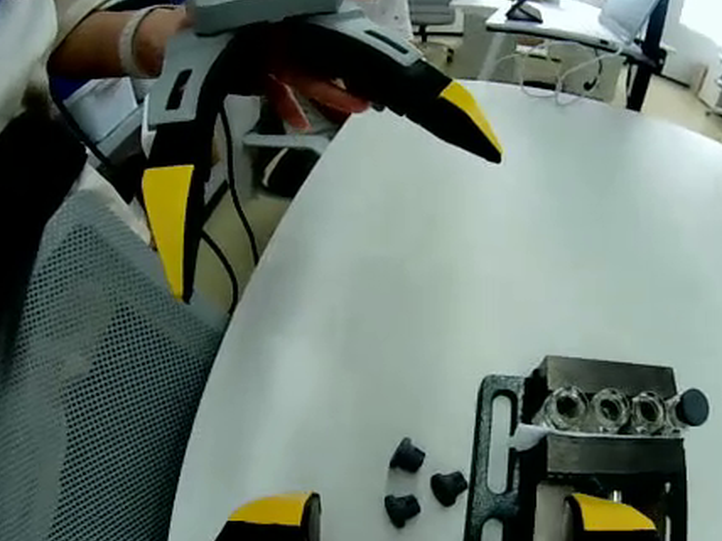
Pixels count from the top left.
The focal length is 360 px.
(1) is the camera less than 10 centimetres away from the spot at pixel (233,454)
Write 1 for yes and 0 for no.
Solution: 0
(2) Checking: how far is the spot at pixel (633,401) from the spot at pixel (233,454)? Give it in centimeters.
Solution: 22.3 centimetres.
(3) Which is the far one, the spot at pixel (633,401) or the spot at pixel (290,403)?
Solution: The spot at pixel (290,403).
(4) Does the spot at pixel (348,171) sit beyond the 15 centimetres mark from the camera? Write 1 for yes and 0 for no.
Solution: 1
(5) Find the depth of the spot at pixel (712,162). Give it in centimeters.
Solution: 32.0 centimetres.
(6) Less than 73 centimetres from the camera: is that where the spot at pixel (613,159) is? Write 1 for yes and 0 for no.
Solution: 1
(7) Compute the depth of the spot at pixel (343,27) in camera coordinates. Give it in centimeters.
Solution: 16.1 centimetres.
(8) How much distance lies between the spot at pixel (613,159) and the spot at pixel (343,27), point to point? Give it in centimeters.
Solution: 34.1 centimetres.
